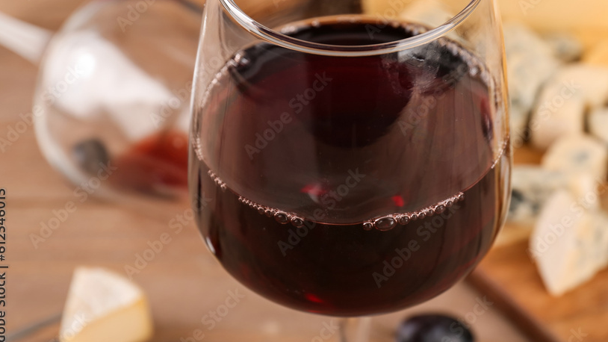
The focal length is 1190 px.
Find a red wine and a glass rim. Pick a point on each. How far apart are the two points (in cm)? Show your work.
Red wine: at (349, 170), depth ≈ 33.1 cm
Glass rim: at (342, 48), depth ≈ 30.8 cm
Gap across the image ≈ 3.3 cm
Depth gap = 33.1 − 30.8 = 2.3 cm
Distance = √(gap across the image² + depth gap²) = √(3.3² + 2.3²) = 4.0 cm
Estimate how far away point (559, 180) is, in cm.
48.1
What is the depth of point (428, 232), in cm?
33.7
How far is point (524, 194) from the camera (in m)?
0.48
